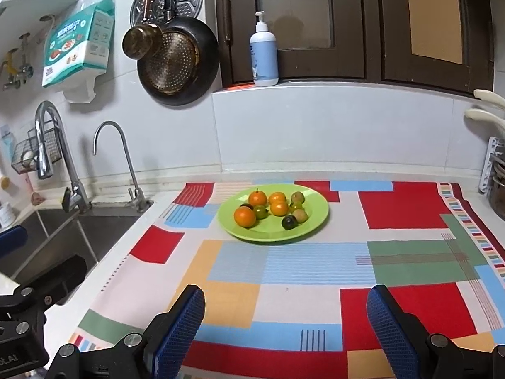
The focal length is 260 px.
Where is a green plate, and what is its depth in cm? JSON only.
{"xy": [315, 222], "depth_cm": 45.3}
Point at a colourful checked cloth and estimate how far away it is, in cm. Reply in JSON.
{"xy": [294, 293], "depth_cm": 33.8}
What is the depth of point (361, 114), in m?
0.53
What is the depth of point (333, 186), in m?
0.59
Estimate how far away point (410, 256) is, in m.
0.38
